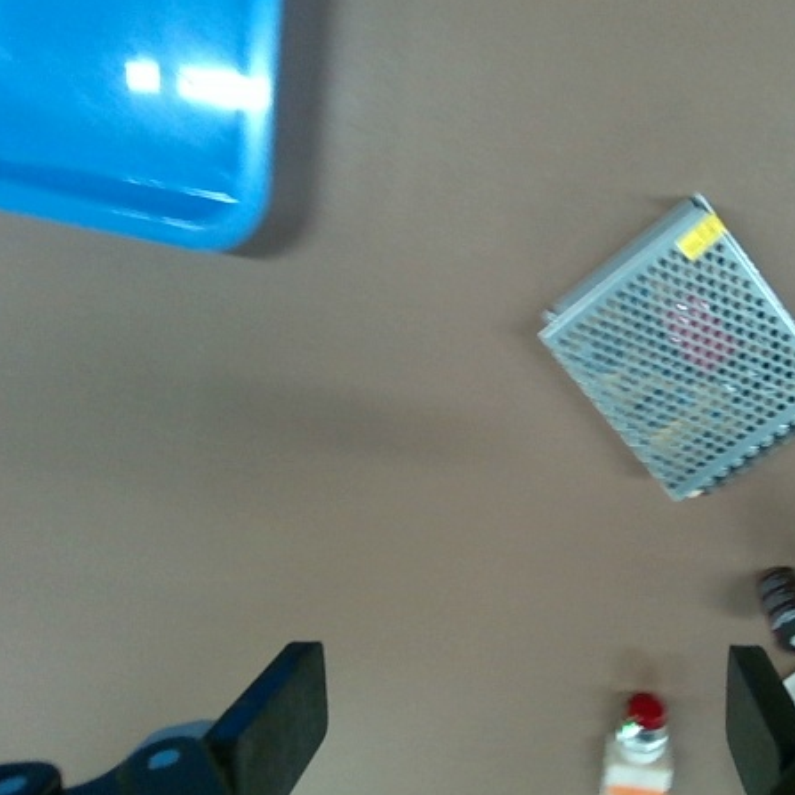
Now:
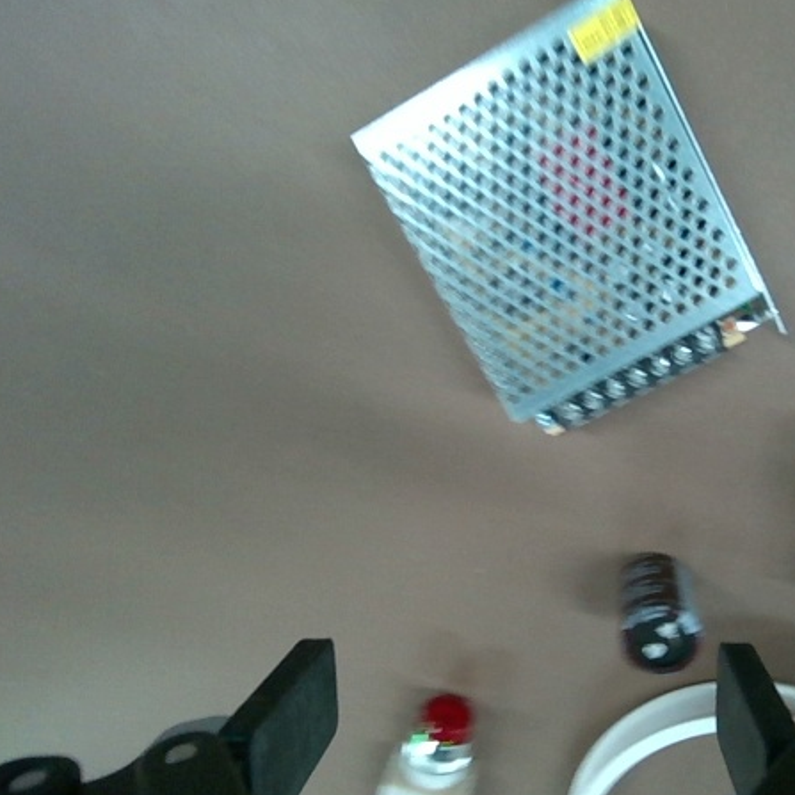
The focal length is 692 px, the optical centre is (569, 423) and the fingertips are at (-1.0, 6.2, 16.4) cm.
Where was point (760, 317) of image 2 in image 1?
out of view
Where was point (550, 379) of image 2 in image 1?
[696, 469]
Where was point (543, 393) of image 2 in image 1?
[693, 479]
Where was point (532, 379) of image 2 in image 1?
[684, 471]
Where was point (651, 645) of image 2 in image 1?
out of view
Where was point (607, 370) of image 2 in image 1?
[736, 456]
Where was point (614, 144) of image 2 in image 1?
[718, 308]
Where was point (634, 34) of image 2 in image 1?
[722, 236]
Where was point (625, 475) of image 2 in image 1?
[750, 515]
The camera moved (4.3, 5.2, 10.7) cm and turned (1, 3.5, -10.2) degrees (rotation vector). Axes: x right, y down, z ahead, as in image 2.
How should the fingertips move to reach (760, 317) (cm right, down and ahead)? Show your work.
In image 1: out of view, so can't triangulate
Depth ≈ 24.0 cm
Right of the camera = (x − centre x) × depth / focal length = (760 − 569) × 24.0 / 692 = 6.6 cm
Down from the camera = (y − centre y) × depth / focal length = (317 − 423) × 24.0 / 692 = -3.7 cm
Offset = (right, down, depth) − fingertips = (6.6, -3.7, 24.0) − (-1.0, 6.2, 16.4) = (7.6, -9.9, 7.6) cm
If I closed now, would that point be between the fingertips? no
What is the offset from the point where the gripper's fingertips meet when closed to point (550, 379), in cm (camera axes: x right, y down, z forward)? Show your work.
In image 1: (696, 469)
Lens distortion: small
With the camera's turn undone = (696, 469) rotated by (-1, -3.5, 10.2) degrees = (642, 499)
Parallax in y = 499 − 379 = 120 px
Pixels from centre = 499 − 423 = 76 px
Depth = (focal length × move down − pixels from centre × move ahead) / parallax = (692 × 5.2 − 76 × 10.7) / 120 = (3598.4 − 813.2) / 120 = 2785.2 / 120 = 23.2 cm
Right of the camera = (x − centre x) × depth / focal length = (550 − 569) × 23.2 / 692 = -0.6 cm
Down from the camera = (y − centre y) × depth / focal length = (379 − 423) × 23.2 / 692 = -1.5 cm
Offset = (right, down, depth) − fingertips = (-0.6, -1.5, 23.2) − (-1.0, 6.2, 16.4) = (0.4, -7.7, 6.8) cm
If I closed now, would that point be between the fingertips? no
